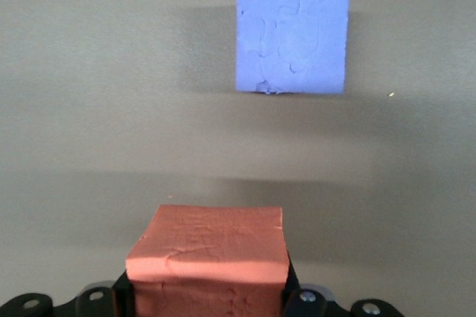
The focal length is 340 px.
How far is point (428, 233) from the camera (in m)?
0.27
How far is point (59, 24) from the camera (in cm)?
24.6
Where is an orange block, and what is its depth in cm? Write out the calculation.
Position in the image: (207, 268)
Endpoints: (131, 280), (285, 280)
Size in pixels = 285 − 131 = 154 px
True size ≈ 5.7 cm
Distance = focal length × true size ÷ size in pixels = 340 × 5.7 ÷ 154 = 12.6 cm
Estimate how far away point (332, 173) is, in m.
0.26
